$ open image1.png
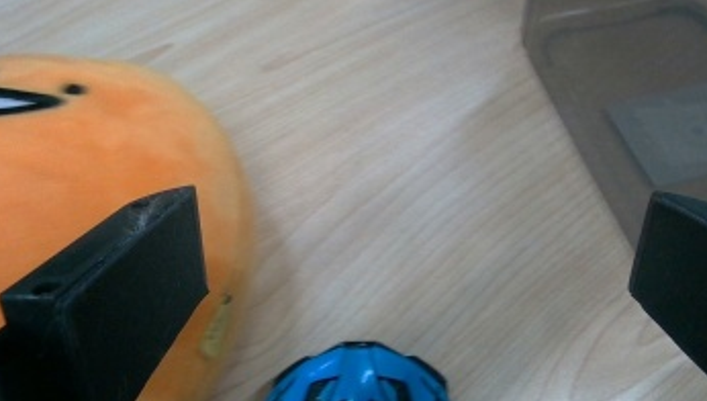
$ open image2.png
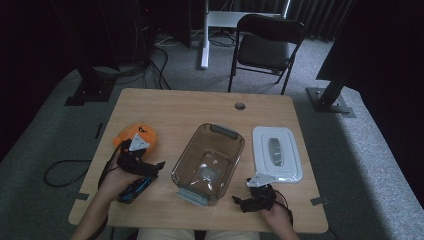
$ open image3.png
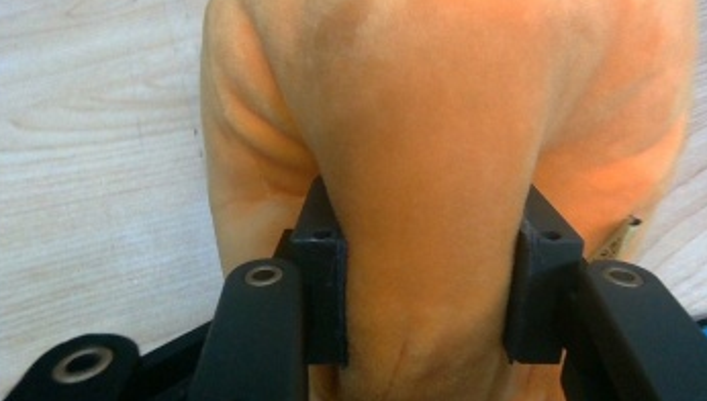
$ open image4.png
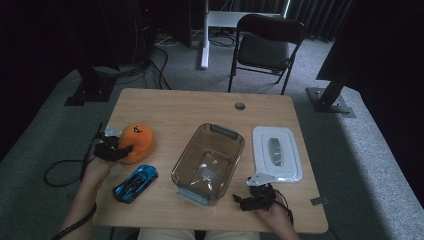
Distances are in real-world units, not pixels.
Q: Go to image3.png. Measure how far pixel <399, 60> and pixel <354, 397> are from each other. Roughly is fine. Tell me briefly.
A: I get 0.06m.
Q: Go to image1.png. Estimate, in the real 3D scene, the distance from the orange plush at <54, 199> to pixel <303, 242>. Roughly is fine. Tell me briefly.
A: roughly 0.11m
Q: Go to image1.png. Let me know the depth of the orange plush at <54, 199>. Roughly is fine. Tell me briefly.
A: Its depth is about 0.12m.
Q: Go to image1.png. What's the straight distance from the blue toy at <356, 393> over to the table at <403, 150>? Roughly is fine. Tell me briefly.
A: The distance is about 0.12m.
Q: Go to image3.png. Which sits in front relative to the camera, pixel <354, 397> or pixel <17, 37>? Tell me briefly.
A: That would be pixel <354, 397>.
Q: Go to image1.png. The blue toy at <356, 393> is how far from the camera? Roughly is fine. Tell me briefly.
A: Close to 0.16m.
